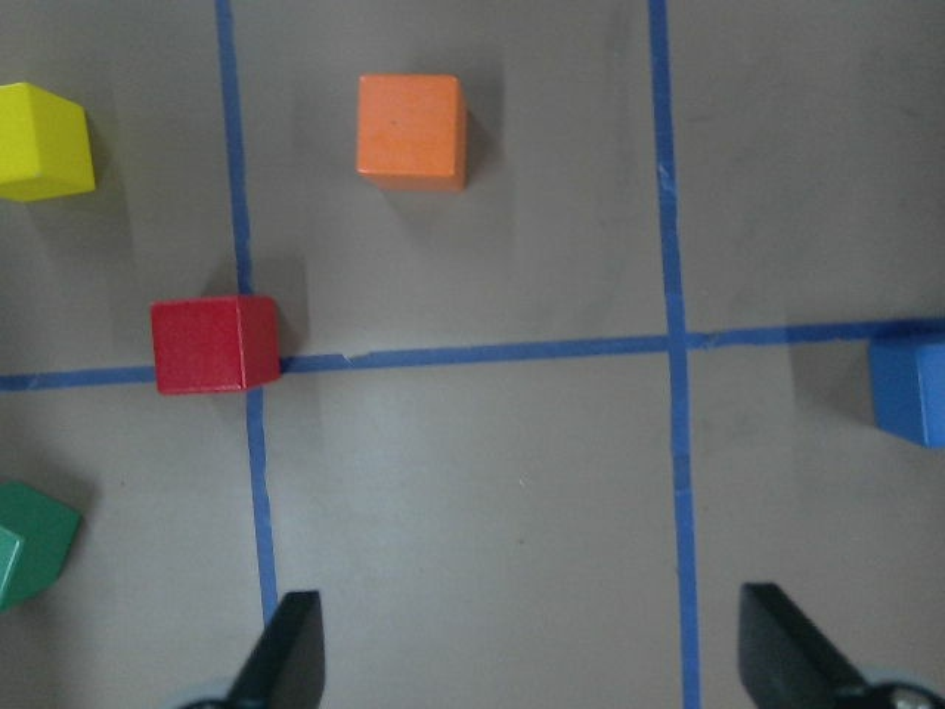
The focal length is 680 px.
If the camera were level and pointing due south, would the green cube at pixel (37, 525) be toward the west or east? east
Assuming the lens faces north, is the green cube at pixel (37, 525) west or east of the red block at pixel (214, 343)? west
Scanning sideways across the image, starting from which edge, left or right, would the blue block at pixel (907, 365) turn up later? left
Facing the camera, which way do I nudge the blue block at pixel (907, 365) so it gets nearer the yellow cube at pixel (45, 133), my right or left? right
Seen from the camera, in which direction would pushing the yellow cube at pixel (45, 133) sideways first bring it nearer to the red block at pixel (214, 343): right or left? right
